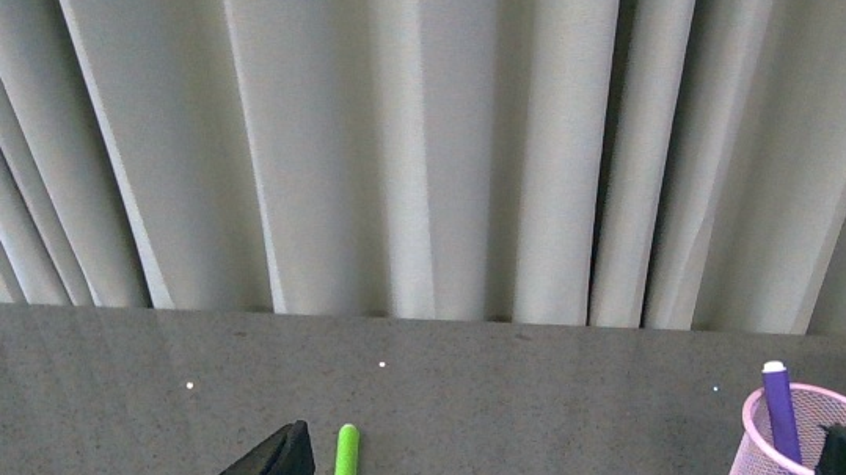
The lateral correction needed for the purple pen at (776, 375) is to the right.
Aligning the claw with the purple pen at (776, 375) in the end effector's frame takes 16.7cm to the right and 16.2cm down.
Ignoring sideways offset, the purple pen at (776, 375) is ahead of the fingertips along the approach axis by 25.0cm.
